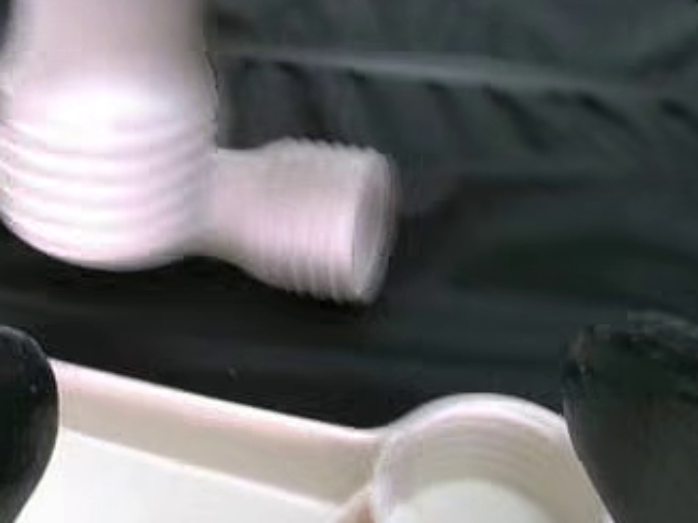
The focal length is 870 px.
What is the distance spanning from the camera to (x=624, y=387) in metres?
0.094

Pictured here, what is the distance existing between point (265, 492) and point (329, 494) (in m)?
0.020

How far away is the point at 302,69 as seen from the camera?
45.3 cm

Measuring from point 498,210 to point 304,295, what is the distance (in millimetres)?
90

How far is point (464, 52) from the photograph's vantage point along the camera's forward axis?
1.478ft

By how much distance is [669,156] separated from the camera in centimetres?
37.6

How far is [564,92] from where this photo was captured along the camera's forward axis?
1.361 feet

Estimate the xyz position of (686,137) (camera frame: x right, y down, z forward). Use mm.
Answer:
(140, -51, 384)

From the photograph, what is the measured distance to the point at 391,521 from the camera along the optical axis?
227 mm

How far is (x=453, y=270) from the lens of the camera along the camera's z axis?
0.330 m

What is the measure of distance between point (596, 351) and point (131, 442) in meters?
0.181

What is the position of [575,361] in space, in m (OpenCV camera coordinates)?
(0.026, 0.012, 0.104)

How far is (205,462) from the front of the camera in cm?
25.3

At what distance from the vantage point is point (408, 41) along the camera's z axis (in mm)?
462

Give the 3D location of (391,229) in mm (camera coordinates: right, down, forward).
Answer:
(16, -12, 349)

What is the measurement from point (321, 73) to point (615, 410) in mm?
373
